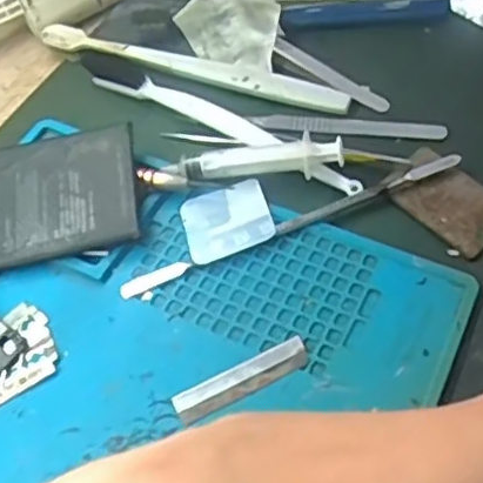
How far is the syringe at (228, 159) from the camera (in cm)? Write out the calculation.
Edges: (144, 182), (342, 142)
Real span ≈ 10.1 cm
Span in pixels = √((342 - 144)² + (182 - 142)²) = 202 px
Focal length ≈ 710 px
Distance = focal length · real span / span in pixels = 710 · 10.1 / 202 = 35.5 cm
